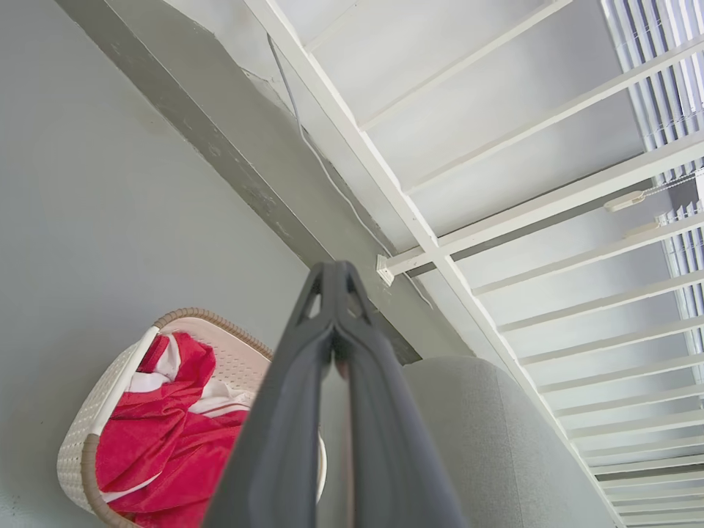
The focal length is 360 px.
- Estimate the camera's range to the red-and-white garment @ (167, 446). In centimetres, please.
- ~38.8 centimetres
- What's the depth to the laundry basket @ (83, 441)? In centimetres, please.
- ~27.0 centimetres
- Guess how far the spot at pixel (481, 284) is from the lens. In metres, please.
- ~1.265 metres
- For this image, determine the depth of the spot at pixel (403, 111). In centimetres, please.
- ~93.9 centimetres
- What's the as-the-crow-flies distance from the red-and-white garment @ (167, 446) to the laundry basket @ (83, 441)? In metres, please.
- ~0.134 metres
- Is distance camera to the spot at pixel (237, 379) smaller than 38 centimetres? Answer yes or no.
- No
